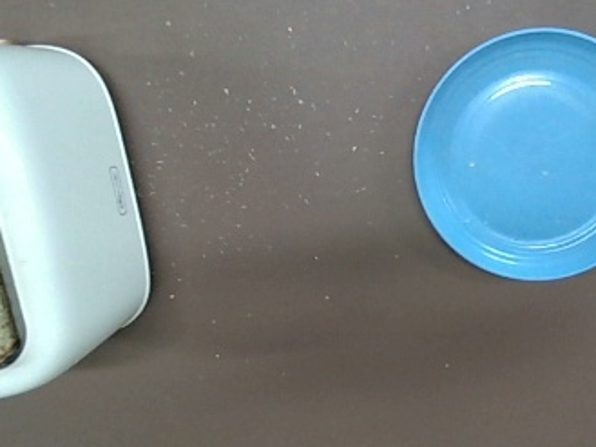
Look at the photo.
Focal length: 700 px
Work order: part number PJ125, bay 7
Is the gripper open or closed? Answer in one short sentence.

It can't be told, because no gripper fingers are clearly in view.

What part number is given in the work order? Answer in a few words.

Part number PJ125

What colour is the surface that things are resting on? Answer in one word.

Brown

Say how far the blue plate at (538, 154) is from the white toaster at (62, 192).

34.9 centimeters

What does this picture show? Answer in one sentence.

A white toaster with bread in its slot is at the left and a blue plate is at the right, with crumbs scattered on the brown surface between them.

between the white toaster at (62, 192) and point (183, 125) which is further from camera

point (183, 125)

